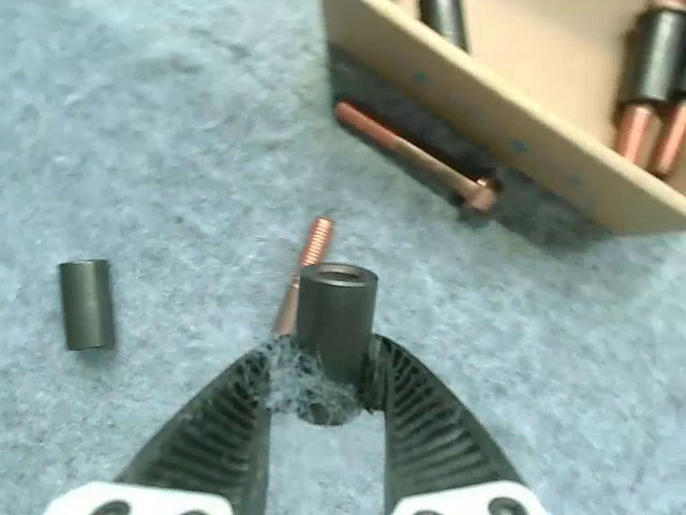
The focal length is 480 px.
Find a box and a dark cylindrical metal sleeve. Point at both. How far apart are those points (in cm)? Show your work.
Box: at (541, 54), depth ≈ 20.0 cm
Dark cylindrical metal sleeve: at (84, 279), depth ≈ 18.7 cm
Offset in the image plane ≈ 20.4 cm
Depth offset = 20.0 − 18.7 = 1.3 cm
Total distance = √(offset in the image plane² + depth offset²) = √(20.4² + 1.3²) = 20.4 cm
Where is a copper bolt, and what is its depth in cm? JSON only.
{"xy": [315, 247], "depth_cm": 19.5}
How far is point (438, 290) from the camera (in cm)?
20.1
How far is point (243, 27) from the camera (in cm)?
20.2
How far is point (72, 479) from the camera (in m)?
0.202
